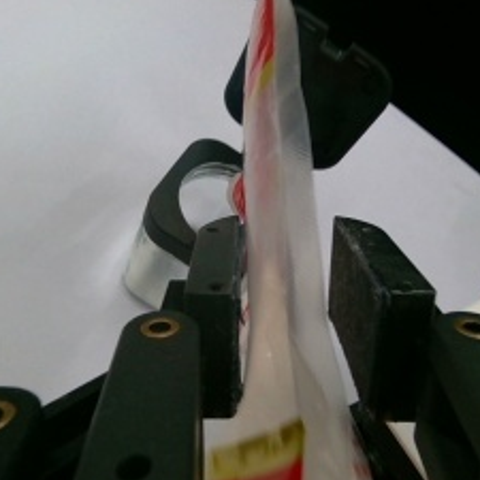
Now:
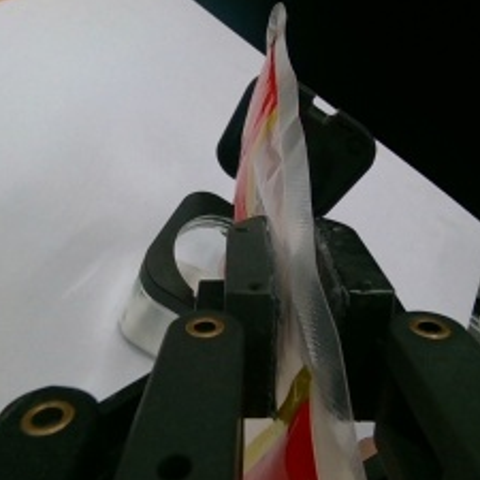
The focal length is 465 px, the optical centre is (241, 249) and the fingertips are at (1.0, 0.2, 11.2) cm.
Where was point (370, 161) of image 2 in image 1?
[384, 103]
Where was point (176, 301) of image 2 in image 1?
[181, 248]
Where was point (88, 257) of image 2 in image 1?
[92, 210]
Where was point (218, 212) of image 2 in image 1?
[225, 160]
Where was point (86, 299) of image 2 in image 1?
[89, 253]
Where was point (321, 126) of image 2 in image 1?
[333, 63]
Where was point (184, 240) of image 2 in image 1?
[188, 190]
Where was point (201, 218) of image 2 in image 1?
[207, 166]
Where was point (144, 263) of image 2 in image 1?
[147, 210]
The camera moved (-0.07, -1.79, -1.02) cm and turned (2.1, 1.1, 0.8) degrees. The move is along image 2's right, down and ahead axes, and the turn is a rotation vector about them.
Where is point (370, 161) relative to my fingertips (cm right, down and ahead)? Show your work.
In image 1: (384, 103)
Lens distortion: small
With the camera's turn undone = (384, 103) rotated by (-2.1, -1.1, -0.8) degrees = (371, 120)
Parallax in y = 120 - 161 = -41 px
Pixels from centre = 120 - 249 = -129 px
Depth = (focal length · move down - pixels from centre · move ahead) / parallax = (465 · (-1.79) - (-129) · (-1.02)) / (-41) = (-832.35 - 131.58) / (-41) = -963.93 / (-41) = 23.5 cm
Right of the camera = (x - centre x) · depth / focal length = (370 - 241) · 23.5 / 465 = 6.5 cm
Down from the camera = (y - centre y) · depth / focal length = (161 - 249) · 23.5 / 465 = -4.4 cm
From the fingertips = (right, down, depth) - fingertips = (6.5, -4.4, 23.5) - (1.0, 0.2, 11.2) = (5.5, -4.6, 12.3) cm
If I closed now, would that point be between the fingertips? no
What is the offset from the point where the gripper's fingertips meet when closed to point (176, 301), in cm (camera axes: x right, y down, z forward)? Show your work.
In image 1: (181, 248)
Lens distortion: small
With the camera's turn undone = (181, 248) rotated by (-2.1, -1.1, -0.8) degrees = (172, 266)
Parallax in y = 266 - 301 = -35 px
Pixels from centre = 266 - 249 = 17 px
Depth = (focal length · move down - pixels from centre · move ahead) / parallax = (465 · (-1.79) - 17 · (-1.02)) / (-35) = (-832.35 - (-17.34)) / (-35) = -815.01 / (-35) = 23.3 cm
Right of the camera = (x - centre x) · depth / focal length = (176 - 241) · 23.3 / 465 = -3.3 cm
Down from the camera = (y - centre y) · depth / focal length = (301 - 249) · 23.3 / 465 = 2.6 cm
From the fingertips = (right, down, depth) - fingertips = (-3.3, 2.6, 23.3) - (1.0, 0.2, 11.2) = (-4.3, 2.4, 12.1) cm
If I closed now, would that point be between the fingertips? no
